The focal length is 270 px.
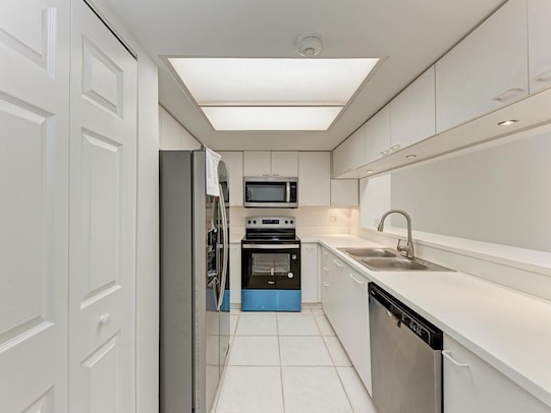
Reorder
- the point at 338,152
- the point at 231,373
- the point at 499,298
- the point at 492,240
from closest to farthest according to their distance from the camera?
the point at 499,298
the point at 492,240
the point at 231,373
the point at 338,152

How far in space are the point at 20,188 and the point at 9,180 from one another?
0.11 feet

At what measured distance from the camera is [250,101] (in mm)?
2050

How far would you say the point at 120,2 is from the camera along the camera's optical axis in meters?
1.02

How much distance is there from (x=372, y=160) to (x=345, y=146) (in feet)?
2.58

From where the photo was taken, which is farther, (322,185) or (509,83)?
(322,185)

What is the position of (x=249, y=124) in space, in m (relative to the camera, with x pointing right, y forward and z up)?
(-0.27, 2.60, 0.81)

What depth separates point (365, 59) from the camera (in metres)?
1.52

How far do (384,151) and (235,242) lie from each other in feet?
6.79

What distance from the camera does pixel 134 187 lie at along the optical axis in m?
1.23

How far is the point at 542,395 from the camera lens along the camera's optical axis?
695mm

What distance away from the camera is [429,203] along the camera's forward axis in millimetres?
2366

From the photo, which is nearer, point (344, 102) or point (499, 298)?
point (499, 298)

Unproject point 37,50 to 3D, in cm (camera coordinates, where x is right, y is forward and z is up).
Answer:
(-65, 69, 43)

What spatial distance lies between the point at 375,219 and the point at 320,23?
253cm

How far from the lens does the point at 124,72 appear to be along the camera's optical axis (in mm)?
1150

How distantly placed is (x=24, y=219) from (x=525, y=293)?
2.02m

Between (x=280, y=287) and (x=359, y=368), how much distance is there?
1.48m

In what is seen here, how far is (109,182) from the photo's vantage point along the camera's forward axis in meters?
1.03

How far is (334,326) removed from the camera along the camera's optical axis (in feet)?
8.99

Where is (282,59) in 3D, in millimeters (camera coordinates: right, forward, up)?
(37, 1518, 840)

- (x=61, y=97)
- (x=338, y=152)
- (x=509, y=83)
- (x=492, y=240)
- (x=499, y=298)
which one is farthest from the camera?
(x=338, y=152)

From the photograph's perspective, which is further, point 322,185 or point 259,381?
point 322,185
